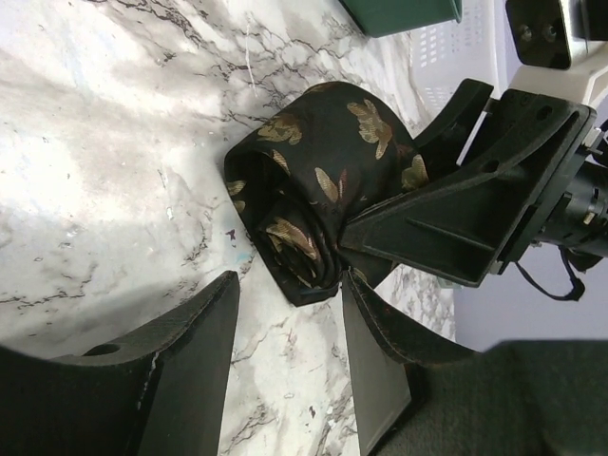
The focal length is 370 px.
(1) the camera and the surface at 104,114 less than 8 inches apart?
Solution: Yes.
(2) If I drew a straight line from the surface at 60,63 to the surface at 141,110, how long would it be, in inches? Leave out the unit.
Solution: 1.2
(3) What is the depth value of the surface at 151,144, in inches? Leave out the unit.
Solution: 5.9
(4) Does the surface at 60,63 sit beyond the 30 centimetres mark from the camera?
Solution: No.
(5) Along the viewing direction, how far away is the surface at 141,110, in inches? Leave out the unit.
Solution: 5.8
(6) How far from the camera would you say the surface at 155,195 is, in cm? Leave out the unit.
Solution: 15.0
